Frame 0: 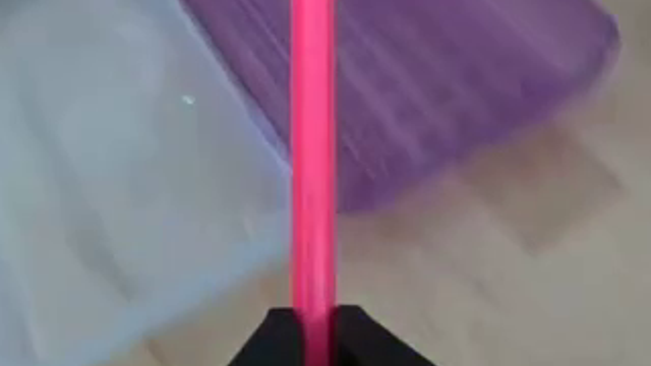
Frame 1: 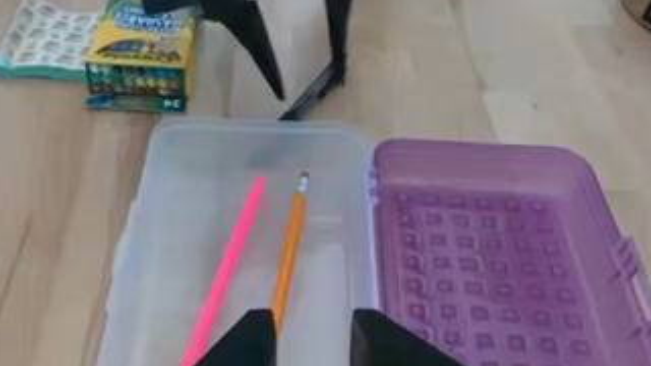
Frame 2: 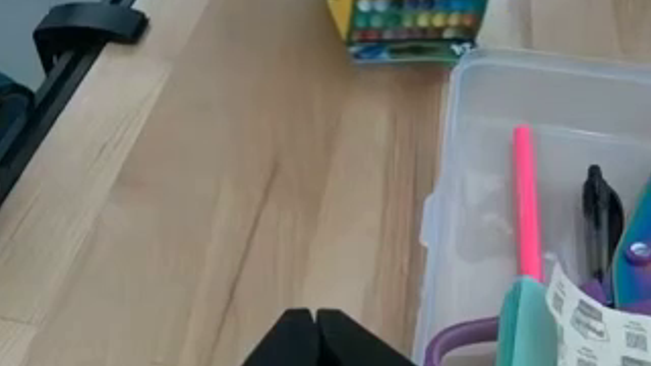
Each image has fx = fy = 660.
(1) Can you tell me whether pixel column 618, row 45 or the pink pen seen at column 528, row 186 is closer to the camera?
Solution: pink pen seen at column 528, row 186
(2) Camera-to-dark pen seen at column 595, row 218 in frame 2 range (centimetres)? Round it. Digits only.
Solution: 28
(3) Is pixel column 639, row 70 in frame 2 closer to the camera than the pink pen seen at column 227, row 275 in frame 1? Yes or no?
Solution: Yes
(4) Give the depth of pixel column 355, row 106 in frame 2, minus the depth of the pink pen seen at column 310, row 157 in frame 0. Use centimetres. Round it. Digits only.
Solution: 23
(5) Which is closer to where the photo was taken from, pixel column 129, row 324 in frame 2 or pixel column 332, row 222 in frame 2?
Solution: pixel column 129, row 324 in frame 2
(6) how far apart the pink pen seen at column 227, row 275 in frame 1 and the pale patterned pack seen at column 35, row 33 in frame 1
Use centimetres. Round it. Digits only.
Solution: 27
